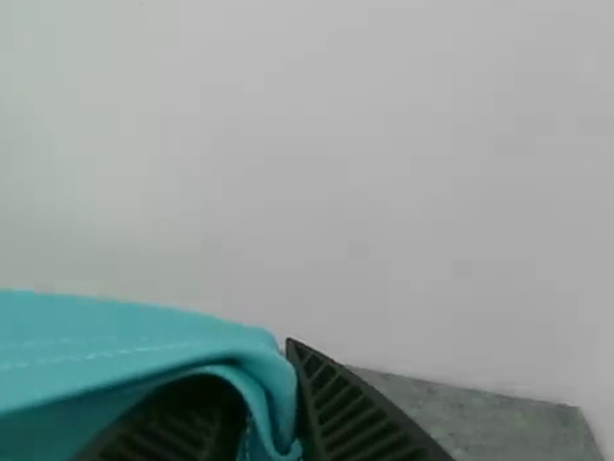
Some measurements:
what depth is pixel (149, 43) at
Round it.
approx. 0.42 m

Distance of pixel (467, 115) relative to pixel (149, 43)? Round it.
approx. 0.24 m

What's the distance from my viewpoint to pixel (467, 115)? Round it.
approx. 0.46 m

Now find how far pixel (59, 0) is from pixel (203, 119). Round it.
approx. 0.12 m

